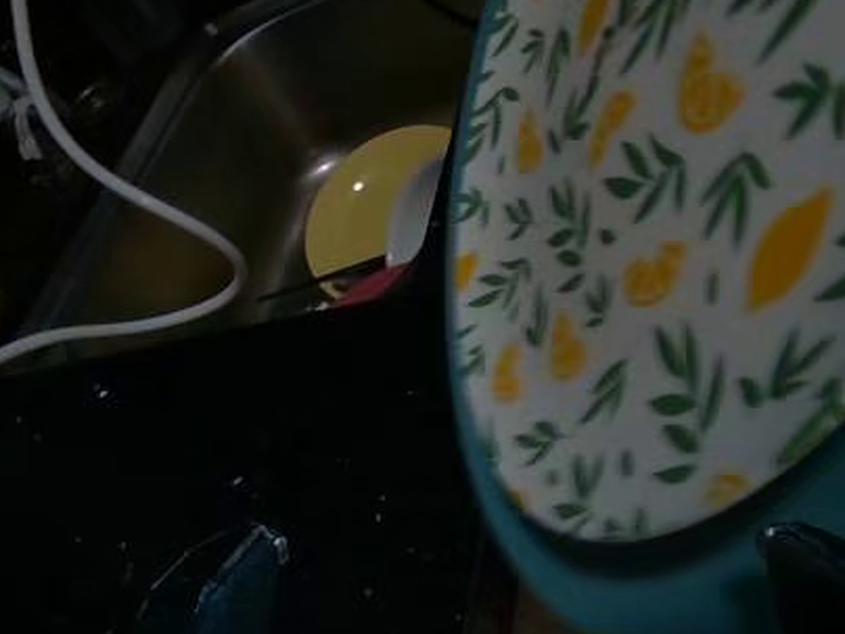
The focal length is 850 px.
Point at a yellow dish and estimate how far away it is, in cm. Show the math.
Position in the image: (367, 201)
Endpoints: (319, 275), (408, 126)
Size in the image = sqrt((408 - 319)**2 + (275 - 126)**2) = 174 px
True size ~ 18.9 cm
Distance from the camera = focal length * true size / size in the image = 850 * 18.9 / 174 = 92.3 cm
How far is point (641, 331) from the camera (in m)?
0.176
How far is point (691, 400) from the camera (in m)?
0.153
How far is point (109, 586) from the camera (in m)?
0.439
